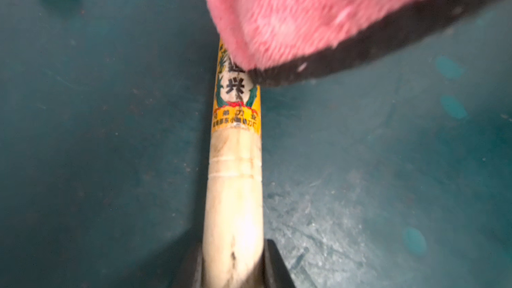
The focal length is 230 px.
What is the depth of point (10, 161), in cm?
9.9
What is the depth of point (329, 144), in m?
0.12
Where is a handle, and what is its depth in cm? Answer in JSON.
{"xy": [232, 240], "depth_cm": 7.4}
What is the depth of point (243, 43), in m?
0.08
